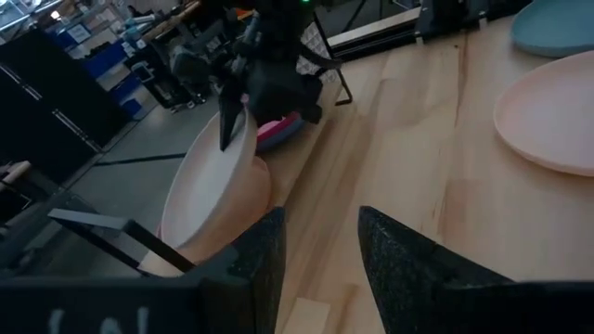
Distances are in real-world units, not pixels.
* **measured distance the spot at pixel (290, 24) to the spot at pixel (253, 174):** 6.9 inches
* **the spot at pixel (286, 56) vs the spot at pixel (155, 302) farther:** the spot at pixel (286, 56)
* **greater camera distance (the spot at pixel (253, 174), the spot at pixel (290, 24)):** the spot at pixel (253, 174)
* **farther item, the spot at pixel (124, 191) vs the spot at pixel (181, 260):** the spot at pixel (124, 191)
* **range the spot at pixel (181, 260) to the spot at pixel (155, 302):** 10.2 inches
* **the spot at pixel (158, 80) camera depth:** 152.8 inches
